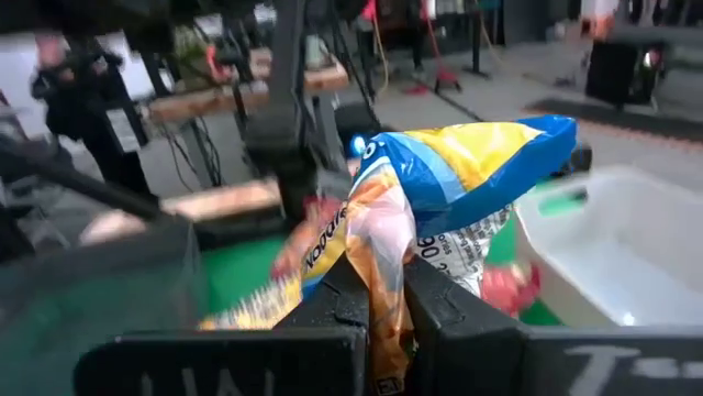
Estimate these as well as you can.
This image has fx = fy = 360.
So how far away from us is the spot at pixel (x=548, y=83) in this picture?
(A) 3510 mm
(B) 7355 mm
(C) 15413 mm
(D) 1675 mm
A
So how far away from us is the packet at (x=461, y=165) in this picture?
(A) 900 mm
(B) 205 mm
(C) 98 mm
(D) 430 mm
C
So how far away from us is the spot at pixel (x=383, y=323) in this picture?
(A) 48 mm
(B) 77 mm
B
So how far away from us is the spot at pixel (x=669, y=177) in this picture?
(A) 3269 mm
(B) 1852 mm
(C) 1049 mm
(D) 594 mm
B
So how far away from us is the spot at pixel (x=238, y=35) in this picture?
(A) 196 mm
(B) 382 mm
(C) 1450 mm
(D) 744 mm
C
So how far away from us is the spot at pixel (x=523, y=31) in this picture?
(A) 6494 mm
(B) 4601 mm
B
